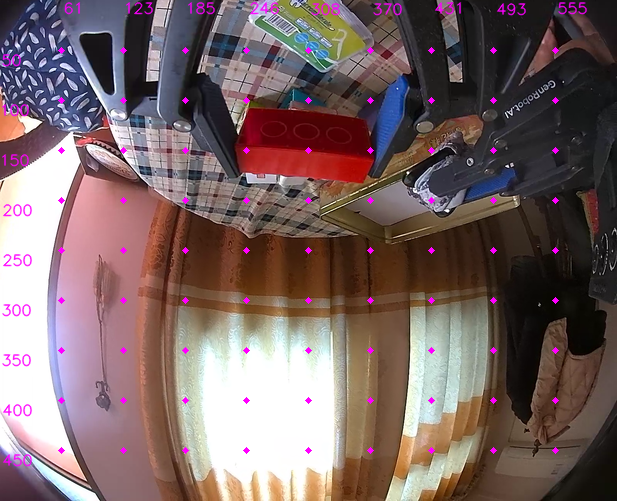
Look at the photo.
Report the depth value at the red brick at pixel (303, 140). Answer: approximately 9.8 cm
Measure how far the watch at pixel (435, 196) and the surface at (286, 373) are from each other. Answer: approximately 72.6 cm
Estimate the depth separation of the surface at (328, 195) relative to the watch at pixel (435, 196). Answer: approximately 19.5 cm
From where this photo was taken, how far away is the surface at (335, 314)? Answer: approximately 77.9 cm
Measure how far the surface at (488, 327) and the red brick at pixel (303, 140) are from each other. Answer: approximately 163.1 cm
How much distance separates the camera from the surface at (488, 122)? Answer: approximately 7.5 cm
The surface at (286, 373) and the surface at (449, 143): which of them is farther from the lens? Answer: the surface at (286, 373)
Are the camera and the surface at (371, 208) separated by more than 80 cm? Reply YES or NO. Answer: NO
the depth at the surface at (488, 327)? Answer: approximately 107.0 cm
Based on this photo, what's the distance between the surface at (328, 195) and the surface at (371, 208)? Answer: approximately 10.6 cm
